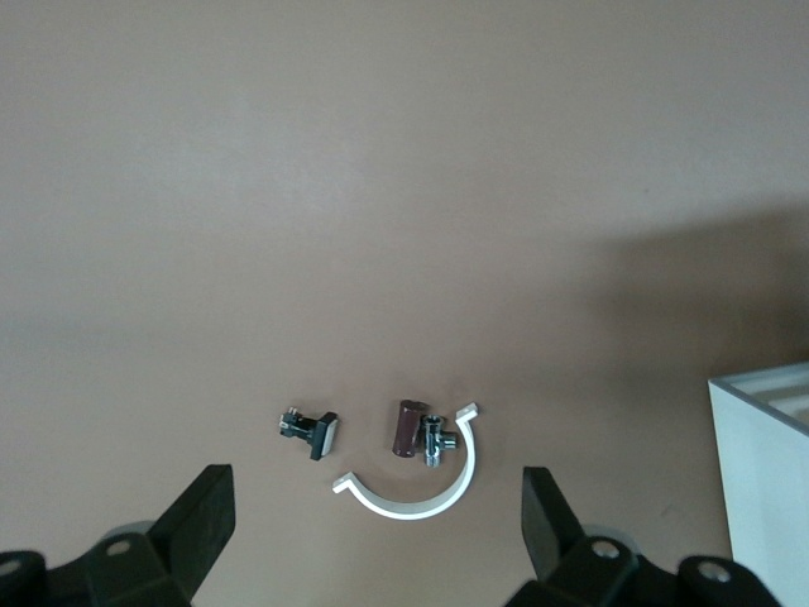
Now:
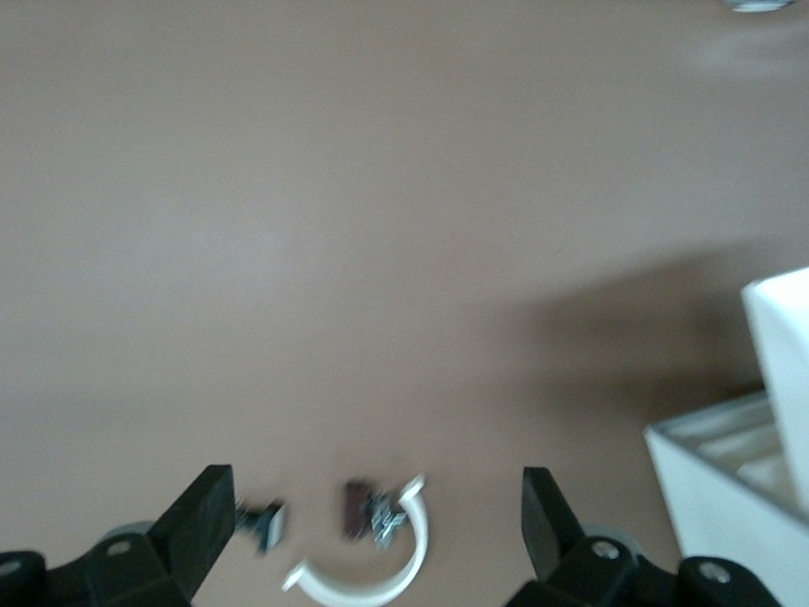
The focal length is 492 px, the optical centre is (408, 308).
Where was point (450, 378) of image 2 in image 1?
[516, 310]
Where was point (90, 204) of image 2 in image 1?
[164, 95]
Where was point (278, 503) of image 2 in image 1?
[331, 416]
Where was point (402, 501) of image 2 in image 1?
[457, 423]
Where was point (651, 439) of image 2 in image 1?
[714, 391]
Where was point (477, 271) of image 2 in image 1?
[558, 201]
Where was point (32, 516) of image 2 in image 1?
[98, 402]
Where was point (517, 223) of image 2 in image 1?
[607, 154]
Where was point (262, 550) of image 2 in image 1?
[314, 457]
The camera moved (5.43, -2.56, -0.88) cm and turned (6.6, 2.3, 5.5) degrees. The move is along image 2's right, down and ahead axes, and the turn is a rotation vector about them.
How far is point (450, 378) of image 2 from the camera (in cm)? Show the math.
Same point in image 1: (516, 310)
Lens distortion: small
Without the rotation = (516, 310) rotated by (-6.6, -2.3, -5.5) degrees = (498, 357)
Parallax in x = 498 - 450 = 48 px
Pixels from centre = 498 - 408 = 90 px
Depth = (focal length * move right - pixels from centre * move ahead) / parallax = (492 * 5.43 - 90 * (-0.88)) / 48 = (2671.56 - (-79.2)) / 48 = 2750.76 / 48 = 57.3 cm
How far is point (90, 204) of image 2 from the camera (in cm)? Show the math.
Same point in image 1: (164, 95)
Lens distortion: small
Without the rotation = (164, 95) rotated by (-6.6, -2.3, -5.5) degrees = (133, 180)
Parallax in x = 133 - 90 = 43 px
Pixels from centre = 133 - 408 = -275 px
Depth = (focal length * move right - pixels from centre * move ahead) / parallax = (492 * 5.43 - (-275) * (-0.88)) / 43 = (2671.56 - 242) / 43 = 2429.56 / 43 = 56.5 cm
